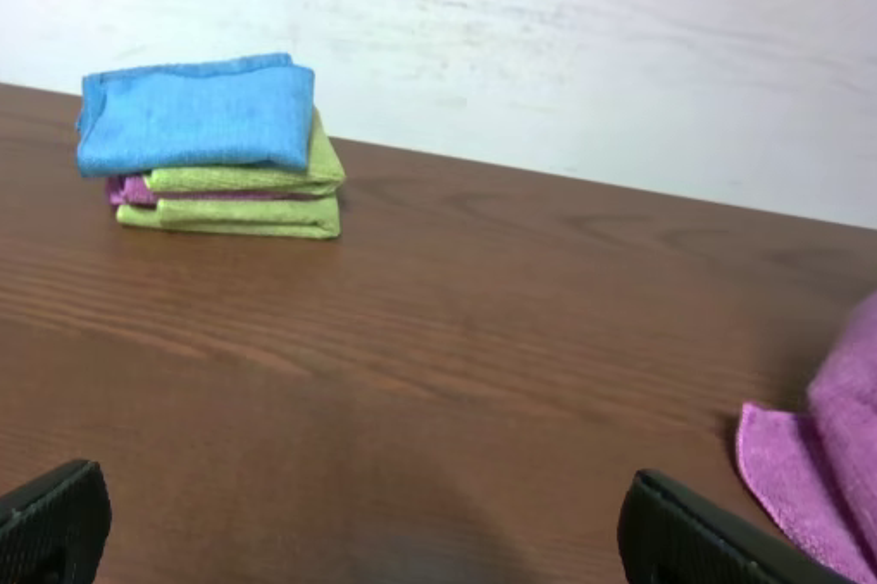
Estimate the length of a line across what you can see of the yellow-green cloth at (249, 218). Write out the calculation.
Physical size ≈ 16.4 cm
Edges: (119, 223), (338, 216)
Size in pixels = sqrt((338 - 119)^2 + (223 - 216)^2) = 219 px
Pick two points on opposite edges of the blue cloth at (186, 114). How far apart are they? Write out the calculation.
Physical size ≈ 17.2 cm
Edges: (78, 119), (312, 110)
Size in pixels = sqrt((312 - 78)^2 + (119 - 110)^2) = 234 px
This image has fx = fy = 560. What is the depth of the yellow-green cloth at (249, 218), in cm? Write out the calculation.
Distance from the camera = focal length * physical size / size in pixels = 560 * 16.4 / 219 = 41.9 cm
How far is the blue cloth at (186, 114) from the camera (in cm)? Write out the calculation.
Distance from the camera = focal length * physical size / size in pixels = 560 * 17.2 / 234 = 41.2 cm
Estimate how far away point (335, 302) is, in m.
0.386
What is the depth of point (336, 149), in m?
0.591
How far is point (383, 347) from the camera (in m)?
0.357
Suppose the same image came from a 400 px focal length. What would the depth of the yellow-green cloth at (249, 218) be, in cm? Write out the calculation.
Distance from the camera = focal length * physical size / size in pixels = 400 * 16.4 / 219 = 30.0 cm
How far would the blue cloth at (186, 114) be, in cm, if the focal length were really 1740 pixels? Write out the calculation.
Distance from the camera = focal length * physical size / size in pixels = 1740 * 17.2 / 234 = 127.9 cm
